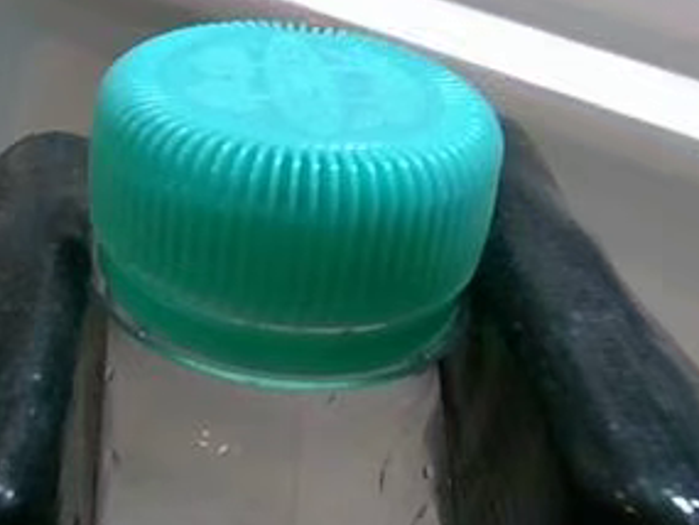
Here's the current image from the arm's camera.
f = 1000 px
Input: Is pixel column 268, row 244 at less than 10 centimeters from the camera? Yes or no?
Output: yes
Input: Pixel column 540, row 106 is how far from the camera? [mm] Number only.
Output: 208
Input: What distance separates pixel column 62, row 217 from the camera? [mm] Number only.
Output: 73
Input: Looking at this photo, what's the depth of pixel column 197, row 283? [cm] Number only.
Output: 6.6
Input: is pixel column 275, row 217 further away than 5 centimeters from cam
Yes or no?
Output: yes
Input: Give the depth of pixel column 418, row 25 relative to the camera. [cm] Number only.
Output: 21.8
